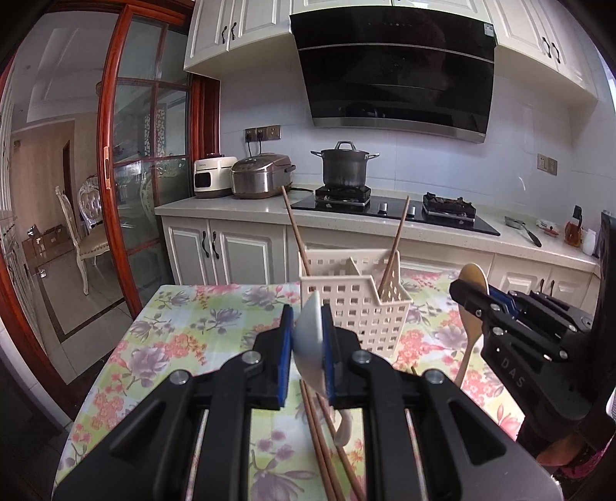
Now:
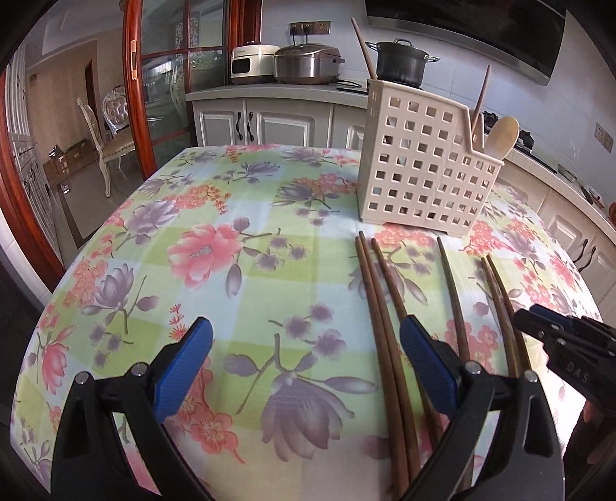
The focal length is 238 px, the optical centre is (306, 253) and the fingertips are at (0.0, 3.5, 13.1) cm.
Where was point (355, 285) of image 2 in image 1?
[299, 415]
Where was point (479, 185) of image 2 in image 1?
[394, 322]
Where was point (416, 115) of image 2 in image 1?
[330, 294]
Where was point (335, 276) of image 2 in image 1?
[286, 410]
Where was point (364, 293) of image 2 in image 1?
[306, 420]
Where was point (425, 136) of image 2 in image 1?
[340, 305]
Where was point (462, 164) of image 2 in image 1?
[374, 314]
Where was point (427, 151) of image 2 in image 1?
[344, 314]
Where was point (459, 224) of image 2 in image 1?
[383, 350]
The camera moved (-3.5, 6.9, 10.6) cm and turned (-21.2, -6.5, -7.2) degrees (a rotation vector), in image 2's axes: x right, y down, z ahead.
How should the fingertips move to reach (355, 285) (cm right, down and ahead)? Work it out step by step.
Match in image 1: (299, 415)
Lens distortion: too large to triangulate
Depth ≈ 19.0 cm
Right of the camera = (x − centre x) × depth / focal length = (355 − 306) × 19.0 / 238 = 3.9 cm
Down from the camera = (y − centre y) × depth / focal length = (285 − 253) × 19.0 / 238 = 2.6 cm
Offset = (right, down, depth) − fingertips = (3.9, 2.6, 19.0) − (0.0, 3.5, 13.1) = (3.9, -0.9, 5.9) cm
Between the fingers? no
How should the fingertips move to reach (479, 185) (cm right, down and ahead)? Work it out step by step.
Match in image 1: (394, 322)
Lens distortion: too large to triangulate
Depth ≈ 19.4 cm
Right of the camera ≈ 18.2 cm
Down from the camera ≈ -7.2 cm
Offset = (right, down, depth) − fingertips = (18.2, -7.2, 19.4) − (0.0, 3.5, 13.1) = (18.2, -10.7, 6.3) cm
Between the fingers? no
